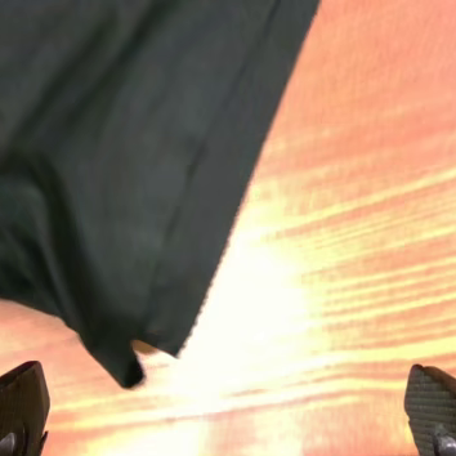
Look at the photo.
Q1. Report the horizontal and vertical correction that brings the gripper in line with the dark fabric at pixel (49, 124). I need it in m. Roughly is fine. Tell me briefly.
A1. Slide 0.12 m left and 0.02 m up.

Q2. What forward advance puts the fingertips level with the dark fabric (m)? Roughly is fine. Tell me briefly.
A2. Close to 0.21 m.

